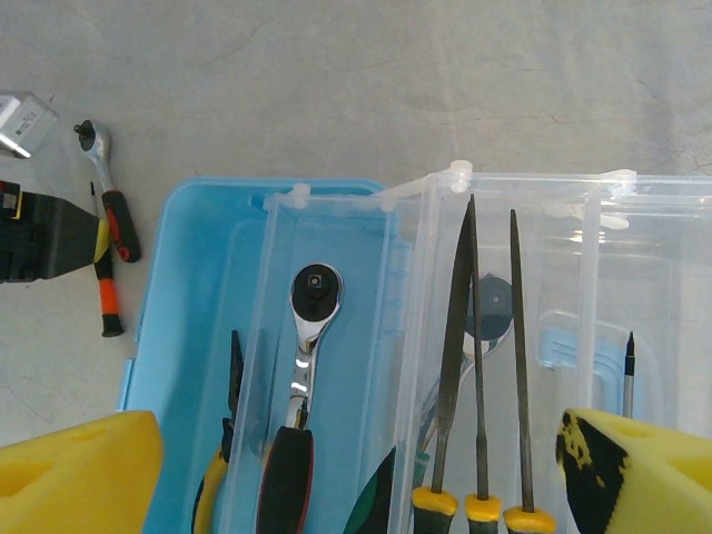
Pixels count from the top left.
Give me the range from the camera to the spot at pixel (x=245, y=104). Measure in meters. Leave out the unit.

0.365

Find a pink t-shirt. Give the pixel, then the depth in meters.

Not visible.

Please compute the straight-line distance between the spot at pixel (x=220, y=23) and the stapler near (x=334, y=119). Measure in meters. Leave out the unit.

Stapler not found.

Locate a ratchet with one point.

(x=306, y=322)

